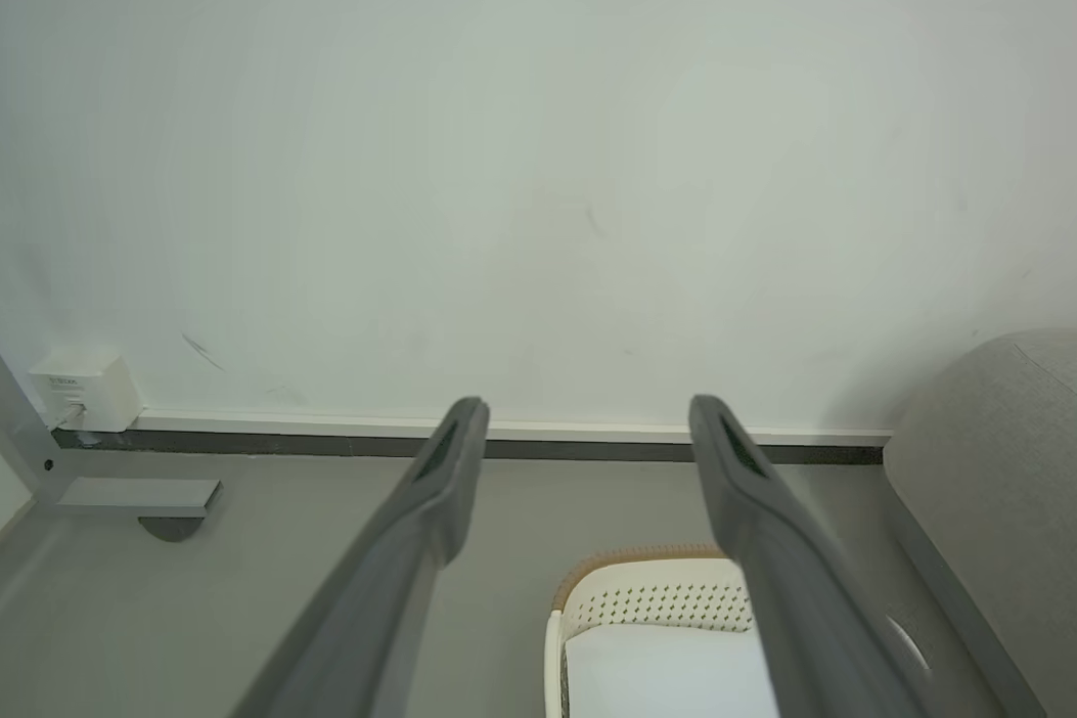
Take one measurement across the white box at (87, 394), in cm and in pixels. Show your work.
Actual span ≈ 11.1 cm
Opposite edges: (68, 348), (103, 430)
Span in the image = √((103 - 68)² + (430 - 348)²) = 89 px
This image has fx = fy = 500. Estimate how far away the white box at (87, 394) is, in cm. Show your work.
Depth = focal length × actual span / span in the image = 500 × 11.1 / 89 = 62.4 cm
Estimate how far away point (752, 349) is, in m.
0.686
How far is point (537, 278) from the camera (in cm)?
60.1
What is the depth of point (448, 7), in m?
0.442
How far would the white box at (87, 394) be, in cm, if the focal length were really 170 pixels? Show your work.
Depth = focal length × actual span / span in the image = 170 × 11.1 / 89 = 21.2 cm
